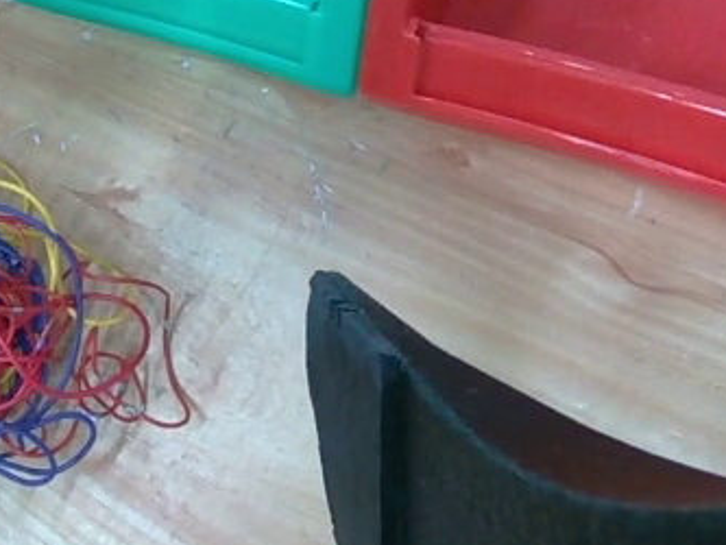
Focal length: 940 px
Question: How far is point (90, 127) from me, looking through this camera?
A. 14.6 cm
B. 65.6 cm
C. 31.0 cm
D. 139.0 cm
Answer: C.

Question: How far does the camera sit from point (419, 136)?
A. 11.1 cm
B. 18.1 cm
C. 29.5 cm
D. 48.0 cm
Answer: C.

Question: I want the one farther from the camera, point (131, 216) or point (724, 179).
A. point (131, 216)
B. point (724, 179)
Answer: A.

